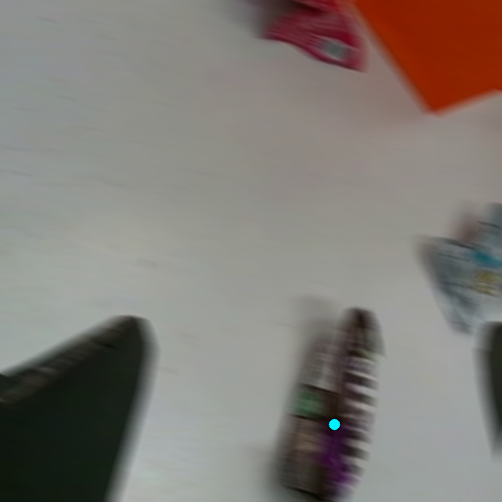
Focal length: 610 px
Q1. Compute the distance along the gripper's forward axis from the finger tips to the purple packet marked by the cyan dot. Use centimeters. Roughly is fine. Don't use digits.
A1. seven centimetres

